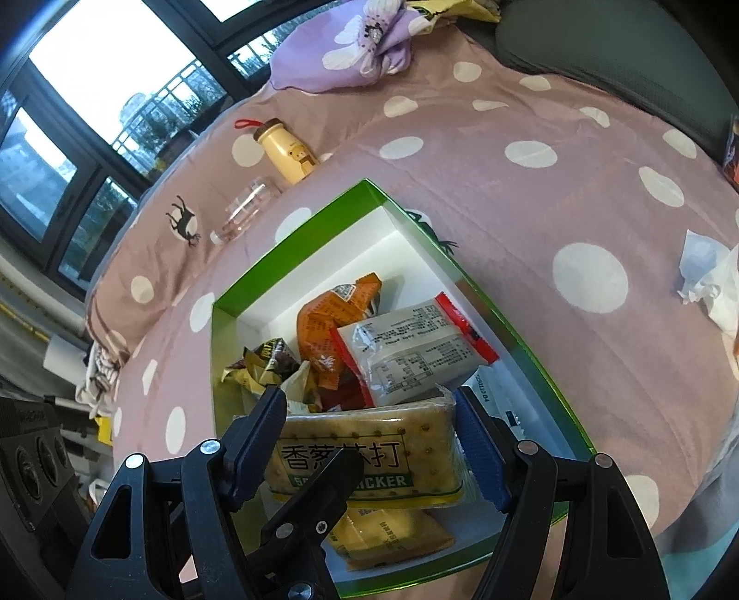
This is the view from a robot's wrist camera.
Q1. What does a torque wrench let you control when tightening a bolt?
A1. How much turning force is applied.

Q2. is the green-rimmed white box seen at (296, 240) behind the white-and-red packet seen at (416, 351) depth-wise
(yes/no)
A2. yes

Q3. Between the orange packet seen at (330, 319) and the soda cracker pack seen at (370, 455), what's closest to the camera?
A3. the soda cracker pack

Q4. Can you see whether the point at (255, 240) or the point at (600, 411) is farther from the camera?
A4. the point at (255, 240)

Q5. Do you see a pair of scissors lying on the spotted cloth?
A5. No, there aren't any scissors.

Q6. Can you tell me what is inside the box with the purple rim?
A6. The rim is green; it holds snack packets.

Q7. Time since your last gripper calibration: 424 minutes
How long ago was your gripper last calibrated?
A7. It was last calibrated 424 minutes ago.

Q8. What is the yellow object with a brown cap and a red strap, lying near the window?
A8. Bottle

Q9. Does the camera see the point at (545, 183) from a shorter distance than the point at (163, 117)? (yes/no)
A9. yes

